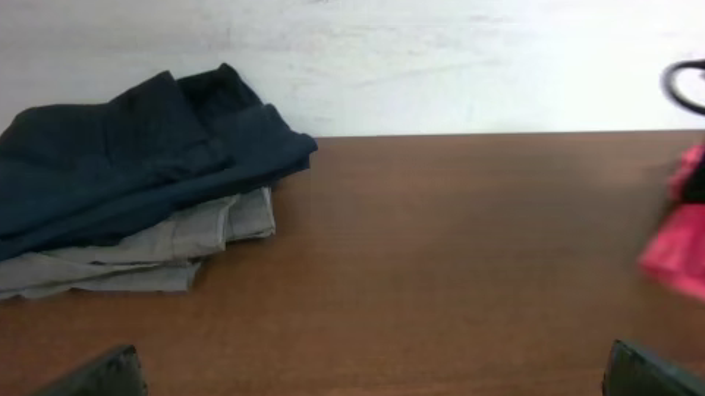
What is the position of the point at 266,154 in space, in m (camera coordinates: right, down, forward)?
(-0.081, -0.041, 0.454)

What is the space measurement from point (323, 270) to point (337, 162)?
19.9cm

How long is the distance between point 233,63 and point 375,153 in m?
0.20

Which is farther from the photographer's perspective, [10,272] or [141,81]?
[141,81]

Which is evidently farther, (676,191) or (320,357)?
(676,191)

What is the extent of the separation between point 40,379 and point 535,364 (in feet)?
1.04

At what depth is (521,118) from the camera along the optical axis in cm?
61.0

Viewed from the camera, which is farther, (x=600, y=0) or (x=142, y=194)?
(x=600, y=0)

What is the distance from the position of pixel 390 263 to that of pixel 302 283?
74mm

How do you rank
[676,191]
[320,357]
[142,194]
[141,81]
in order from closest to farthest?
[320,357] < [142,194] < [676,191] < [141,81]

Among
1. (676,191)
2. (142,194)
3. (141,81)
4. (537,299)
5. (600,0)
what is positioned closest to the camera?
(537,299)

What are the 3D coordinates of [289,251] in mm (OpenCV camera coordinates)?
(-54, 46, 415)

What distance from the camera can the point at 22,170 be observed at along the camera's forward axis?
453 millimetres

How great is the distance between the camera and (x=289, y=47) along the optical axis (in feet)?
1.90

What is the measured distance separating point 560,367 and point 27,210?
0.41m

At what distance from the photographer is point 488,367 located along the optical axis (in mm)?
298

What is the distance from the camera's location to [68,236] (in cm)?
37.9

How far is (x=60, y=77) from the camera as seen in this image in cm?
60.4

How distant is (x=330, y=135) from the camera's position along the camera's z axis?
0.63 metres

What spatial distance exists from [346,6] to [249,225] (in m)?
0.30

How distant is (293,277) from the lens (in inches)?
15.09

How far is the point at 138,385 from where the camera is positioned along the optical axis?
3.78 inches

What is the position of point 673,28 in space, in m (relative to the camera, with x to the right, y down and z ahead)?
(0.387, -0.204, 0.550)
